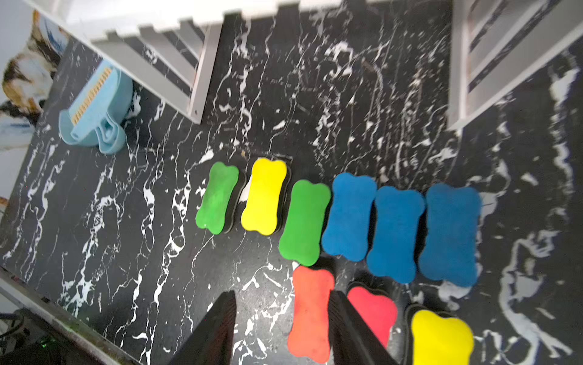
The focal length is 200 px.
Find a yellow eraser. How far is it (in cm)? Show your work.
Position in the image: (268, 171)
Edges: (249, 193), (279, 199)
Span in the image = √((279 − 249)² + (199 − 193)²) = 31 px
Physical span ≈ 3.3 cm
Distance from the camera = focal length × physical span / span in the image = 200 × 3.3 / 31 = 21.3 cm
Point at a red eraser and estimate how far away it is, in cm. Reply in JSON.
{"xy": [308, 342], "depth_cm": 17.6}
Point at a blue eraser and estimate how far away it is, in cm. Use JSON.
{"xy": [399, 206], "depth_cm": 17.4}
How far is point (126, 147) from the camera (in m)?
0.31
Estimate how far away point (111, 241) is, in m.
0.29
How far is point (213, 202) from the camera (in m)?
0.23
